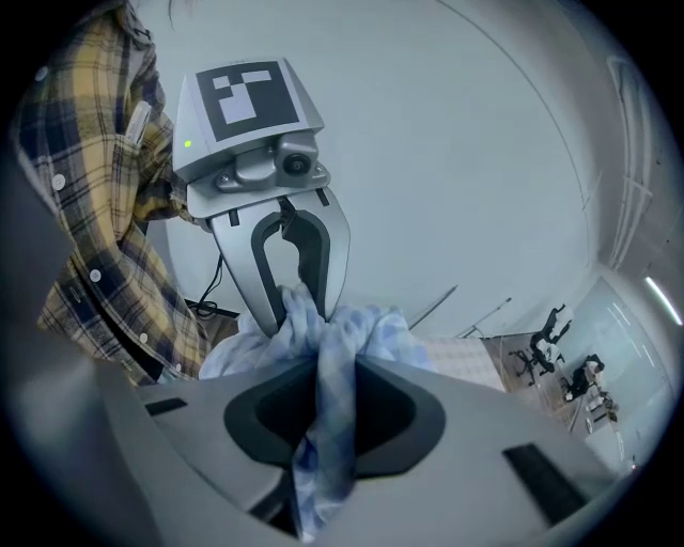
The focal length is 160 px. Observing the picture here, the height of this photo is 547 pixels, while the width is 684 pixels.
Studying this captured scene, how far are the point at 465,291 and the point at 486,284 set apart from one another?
0.212 m

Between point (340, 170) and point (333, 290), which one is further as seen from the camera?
point (340, 170)

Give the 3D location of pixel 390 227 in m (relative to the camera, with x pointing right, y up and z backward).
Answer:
(0.229, 0.206, -0.733)

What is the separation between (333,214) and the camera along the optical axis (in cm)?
12.2

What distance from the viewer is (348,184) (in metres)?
0.600

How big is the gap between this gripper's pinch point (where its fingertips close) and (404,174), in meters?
0.697

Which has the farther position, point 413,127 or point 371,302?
point 371,302

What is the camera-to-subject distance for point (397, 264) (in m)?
0.874

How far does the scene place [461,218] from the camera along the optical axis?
699 mm

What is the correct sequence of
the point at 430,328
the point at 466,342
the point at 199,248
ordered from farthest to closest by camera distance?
the point at 430,328 > the point at 199,248 > the point at 466,342

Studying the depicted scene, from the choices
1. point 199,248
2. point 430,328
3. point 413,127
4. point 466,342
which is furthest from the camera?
point 430,328

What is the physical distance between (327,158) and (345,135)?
10.8cm

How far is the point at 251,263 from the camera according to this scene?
97 mm

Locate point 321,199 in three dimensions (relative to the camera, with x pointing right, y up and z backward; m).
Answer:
(-0.016, 0.056, -0.121)

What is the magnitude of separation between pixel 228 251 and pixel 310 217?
61mm

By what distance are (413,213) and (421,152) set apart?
0.870 feet

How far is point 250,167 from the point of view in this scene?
0.265ft

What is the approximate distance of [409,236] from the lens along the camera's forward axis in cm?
76.5

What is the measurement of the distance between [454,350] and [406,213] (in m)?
0.617

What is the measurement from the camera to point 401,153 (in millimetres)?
524

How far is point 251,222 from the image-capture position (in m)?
0.096

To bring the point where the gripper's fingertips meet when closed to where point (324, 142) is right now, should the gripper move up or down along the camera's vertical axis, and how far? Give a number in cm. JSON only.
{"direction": "up", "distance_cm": 51.2}

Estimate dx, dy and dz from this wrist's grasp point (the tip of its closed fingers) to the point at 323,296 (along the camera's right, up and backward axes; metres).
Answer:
(-0.007, 0.034, -0.013)

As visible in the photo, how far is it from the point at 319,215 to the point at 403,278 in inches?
35.95

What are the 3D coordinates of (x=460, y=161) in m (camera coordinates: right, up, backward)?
(0.508, 0.469, -0.527)

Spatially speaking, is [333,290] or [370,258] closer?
[333,290]

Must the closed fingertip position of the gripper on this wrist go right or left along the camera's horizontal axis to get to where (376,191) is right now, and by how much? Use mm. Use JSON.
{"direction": "right", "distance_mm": 150}
